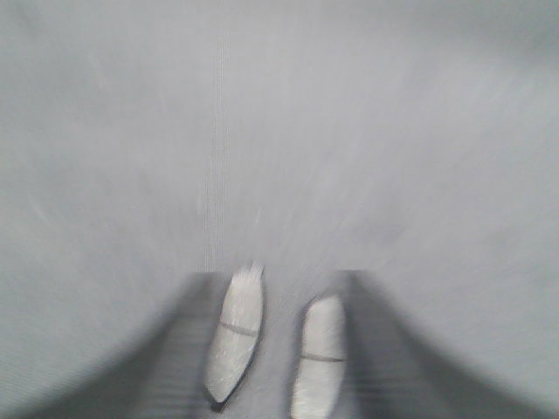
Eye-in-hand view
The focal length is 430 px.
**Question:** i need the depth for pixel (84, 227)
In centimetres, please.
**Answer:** 41.2 cm.

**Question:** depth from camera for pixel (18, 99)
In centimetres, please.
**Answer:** 46.9 cm.

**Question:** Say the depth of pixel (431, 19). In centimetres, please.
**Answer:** 54.0 cm.

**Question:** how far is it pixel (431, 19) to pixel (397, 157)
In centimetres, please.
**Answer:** 20.8 cm.

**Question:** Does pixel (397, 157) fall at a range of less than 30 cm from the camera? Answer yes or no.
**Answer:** No.

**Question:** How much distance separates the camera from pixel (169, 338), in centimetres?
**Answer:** 8.8 cm.

